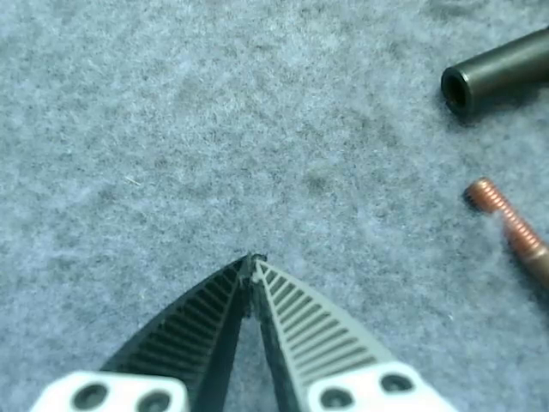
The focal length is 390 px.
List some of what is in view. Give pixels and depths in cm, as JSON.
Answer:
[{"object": "sleeve", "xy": [494, 74], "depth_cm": 12.4}]

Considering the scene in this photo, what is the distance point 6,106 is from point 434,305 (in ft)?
0.573

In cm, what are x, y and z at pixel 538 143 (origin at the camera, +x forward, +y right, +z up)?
(13.5, 9.2, 2.1)

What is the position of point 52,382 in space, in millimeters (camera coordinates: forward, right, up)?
(137, -78, -63)

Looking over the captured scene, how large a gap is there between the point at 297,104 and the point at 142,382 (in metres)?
0.104

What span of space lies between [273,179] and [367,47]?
60mm

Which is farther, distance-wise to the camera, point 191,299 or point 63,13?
point 63,13

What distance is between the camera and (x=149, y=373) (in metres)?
0.080

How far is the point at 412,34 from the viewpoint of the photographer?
0.465 ft

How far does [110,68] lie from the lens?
148mm

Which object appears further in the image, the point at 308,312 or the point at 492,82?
the point at 492,82

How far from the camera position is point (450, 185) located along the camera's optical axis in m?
0.135

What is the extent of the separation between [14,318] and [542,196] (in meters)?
0.192

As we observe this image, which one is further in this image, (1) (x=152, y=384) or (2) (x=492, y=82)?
(2) (x=492, y=82)

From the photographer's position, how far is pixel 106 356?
13.7 centimetres

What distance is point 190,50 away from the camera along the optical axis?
0.147 meters

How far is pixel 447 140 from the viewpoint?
0.450ft

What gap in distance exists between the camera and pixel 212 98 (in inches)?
5.68
